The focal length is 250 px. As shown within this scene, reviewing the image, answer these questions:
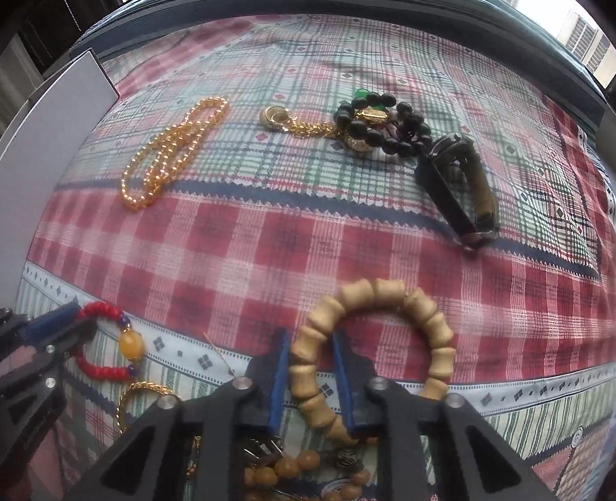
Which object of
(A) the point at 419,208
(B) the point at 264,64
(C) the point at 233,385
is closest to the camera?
(C) the point at 233,385

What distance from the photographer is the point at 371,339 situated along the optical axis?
11.8 centimetres

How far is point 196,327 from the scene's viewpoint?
12.2 centimetres

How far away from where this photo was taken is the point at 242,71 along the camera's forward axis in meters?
0.200

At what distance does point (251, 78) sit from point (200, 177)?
12.3 centimetres

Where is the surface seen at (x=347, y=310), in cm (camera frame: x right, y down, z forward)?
(1.9, 2.9, 11.8)

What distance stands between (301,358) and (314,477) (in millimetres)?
72

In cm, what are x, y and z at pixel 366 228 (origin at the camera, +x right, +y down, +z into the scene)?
(3.3, -1.2, 13.9)

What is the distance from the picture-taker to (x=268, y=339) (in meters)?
0.119

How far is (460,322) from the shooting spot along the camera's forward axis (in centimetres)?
11.7

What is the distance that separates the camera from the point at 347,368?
0.088m

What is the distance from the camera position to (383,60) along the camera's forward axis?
203 millimetres

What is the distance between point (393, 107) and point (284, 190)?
0.120 metres

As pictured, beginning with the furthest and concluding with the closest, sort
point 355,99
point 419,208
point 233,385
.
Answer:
point 355,99
point 419,208
point 233,385

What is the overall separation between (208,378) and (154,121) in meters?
0.224

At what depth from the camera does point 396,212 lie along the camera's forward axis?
140mm

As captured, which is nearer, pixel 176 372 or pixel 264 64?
pixel 176 372

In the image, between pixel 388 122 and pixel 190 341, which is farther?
pixel 388 122

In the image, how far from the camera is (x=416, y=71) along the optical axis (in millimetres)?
194

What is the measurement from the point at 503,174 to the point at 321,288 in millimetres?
173

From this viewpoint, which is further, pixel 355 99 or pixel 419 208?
pixel 355 99

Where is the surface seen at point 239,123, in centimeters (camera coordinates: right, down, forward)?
(-5.3, -9.9, 17.1)

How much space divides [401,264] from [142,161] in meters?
0.208
